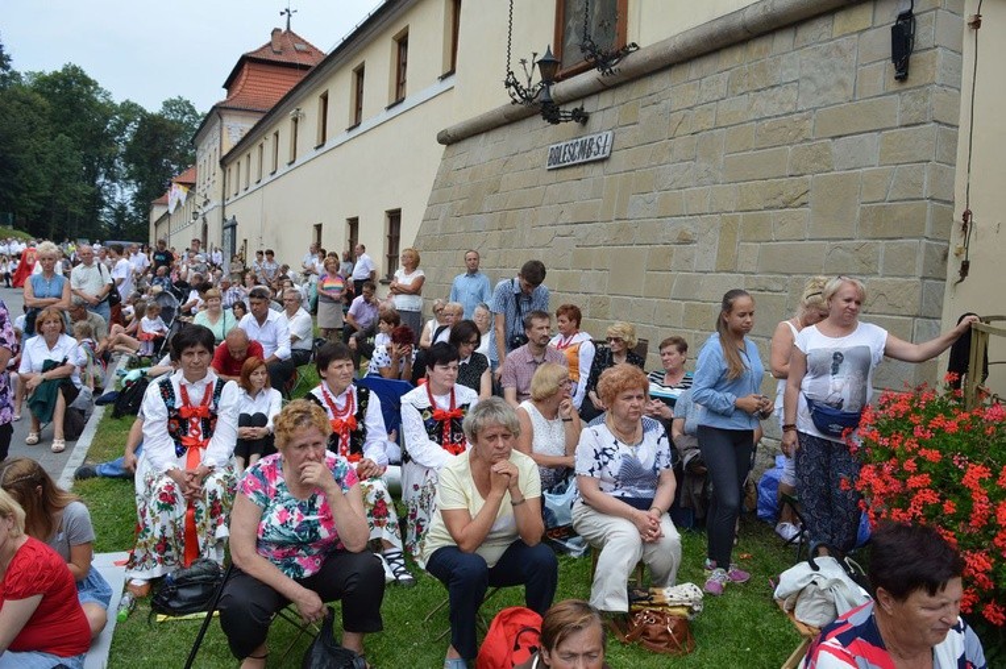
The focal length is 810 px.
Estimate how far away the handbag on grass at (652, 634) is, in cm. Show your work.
Endpoints: (627, 622), (694, 643)
Physical size ≈ 36.4 cm
Size in pixels = √((694 - 627)² + (643 - 622)²) = 70 px
Depth = focal length × physical size / size in pixels = 810 × 36.4 / 70 = 421.2 cm
